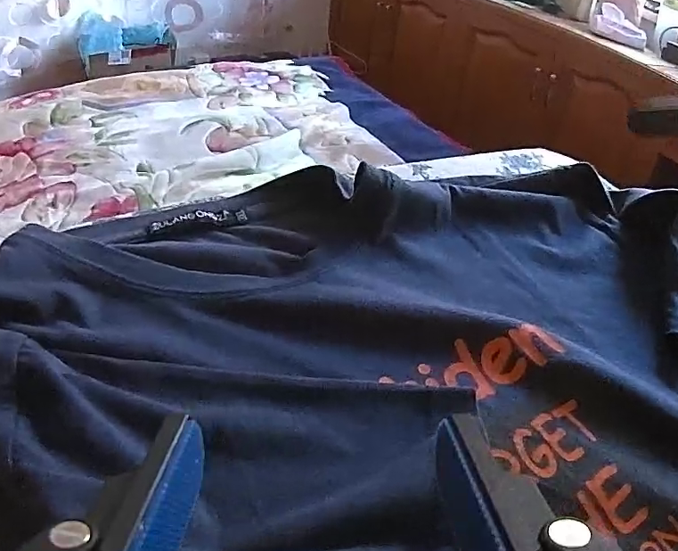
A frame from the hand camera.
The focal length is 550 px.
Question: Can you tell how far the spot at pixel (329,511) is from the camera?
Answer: The depth at the spot at pixel (329,511) is 0.18 meters.

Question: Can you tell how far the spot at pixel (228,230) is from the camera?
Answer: The depth at the spot at pixel (228,230) is 0.31 meters.

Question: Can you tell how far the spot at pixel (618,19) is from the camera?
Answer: The depth at the spot at pixel (618,19) is 1.31 meters.

